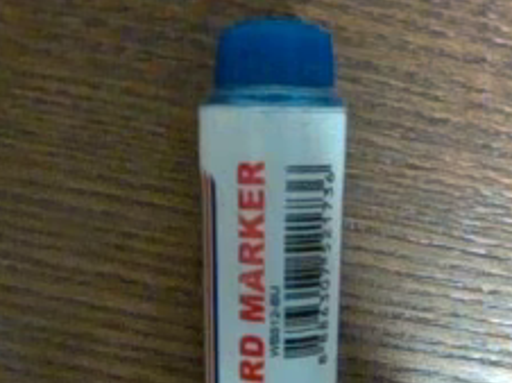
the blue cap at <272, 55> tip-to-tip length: 0.5 inches
